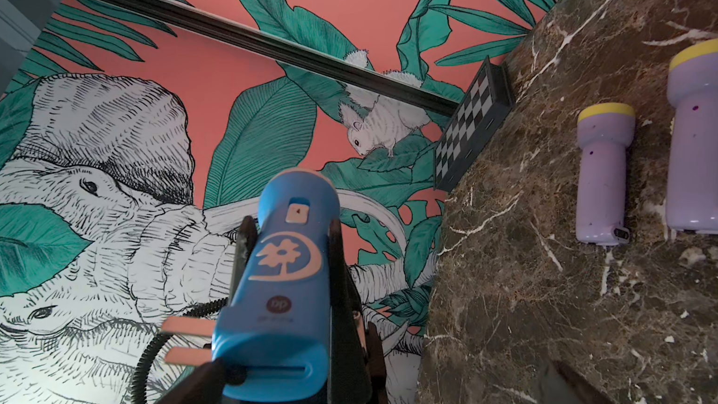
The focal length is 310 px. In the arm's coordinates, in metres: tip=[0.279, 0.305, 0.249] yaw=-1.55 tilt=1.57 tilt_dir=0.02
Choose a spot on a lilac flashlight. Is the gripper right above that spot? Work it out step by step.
Lilac flashlight: pixel (715, 69)
Where the gripper would land: (381, 375)
Error right in the image ≈ 0.132 m
Error up in the image ≈ 0.162 m
Image right, in the arm's axes = (cos(yaw), sin(yaw)) = (cos(-1.55), sin(-1.55)) = (0.021, -1.000)
Image up, in the arm's axes = (-sin(yaw), cos(yaw)) = (1.000, 0.021)
Move = error right × image right + error up × image up = 0.132 × (0.021, -1.000) + 0.162 × (1.000, 0.021) = (0.165, -0.129) m
Goal = tip + move = (0.279, 0.305) + (0.165, -0.129) = (0.444, 0.176) m
Distance to move = √(0.165² + (-0.129)²) = 0.209 m
Lined up (within 0.02 m)? 0.209 ≥ 0.02, so no
